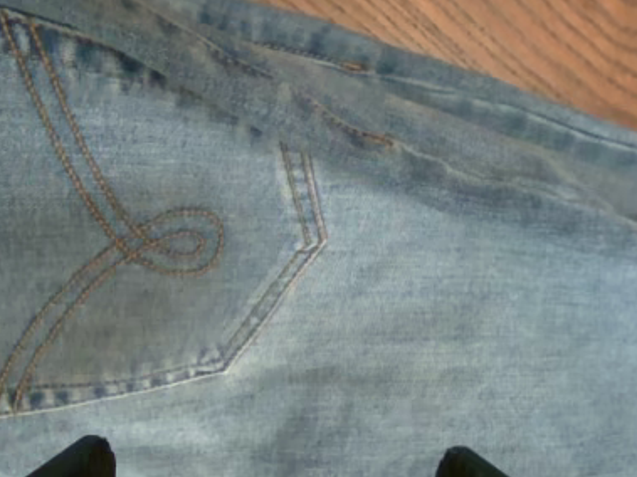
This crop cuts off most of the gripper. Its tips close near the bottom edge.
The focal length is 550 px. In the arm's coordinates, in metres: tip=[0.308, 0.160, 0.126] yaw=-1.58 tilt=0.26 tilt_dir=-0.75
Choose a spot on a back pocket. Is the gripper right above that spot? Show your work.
Back pocket: pixel (96, 232)
Spot straight below the gripper: (216, 268)
Gap right in the image: about -0.046 m
Gap up in the image: about 0.017 m
Image right, in the arm's axes = (cos(yaw), sin(yaw)) = (cos(-1.58), sin(-1.58)) = (-0.009, -1.000)
Image up, in the arm's axes = (-sin(yaw), cos(yaw)) = (1.000, -0.009)
Move = gap right * image right + gap up * image up = -0.046 * (-0.009, -1.000) + 0.017 * (1.000, -0.009) = (0.017, 0.046) m
New position = tip + move = (0.308, 0.160) + (0.017, 0.046) = (0.325, 0.206) m
Length of the move = sqrt(0.017^2 + 0.046^2) = 0.049 m
Lined up (within 0.02 m)? 0.049 >= 0.02, so no
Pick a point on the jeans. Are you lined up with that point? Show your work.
Jeans: pixel (148, 219)
Spot straight below the gripper: (216, 268)
Gap right in the image: about -0.026 m
Gap up in the image: about 0.022 m
Image right, in the arm's axes = (cos(yaw), sin(yaw)) = (cos(-1.58), sin(-1.58)) = (-0.009, -1.000)
Image up, in the arm's axes = (-sin(yaw), cos(yaw)) = (1.000, -0.009)
Move = gap right * image right + gap up * image up = -0.026 * (-0.009, -1.000) + 0.022 * (1.000, -0.009) = (0.022, 0.026) m
New position = tip + move = (0.308, 0.160) + (0.022, 0.026) = (0.330, 0.186) m
Length of the move = sqrt(0.022^2 + 0.026^2) = 0.034 m
Lined up (within 0.02 m)? 0.034 >= 0.02, so no
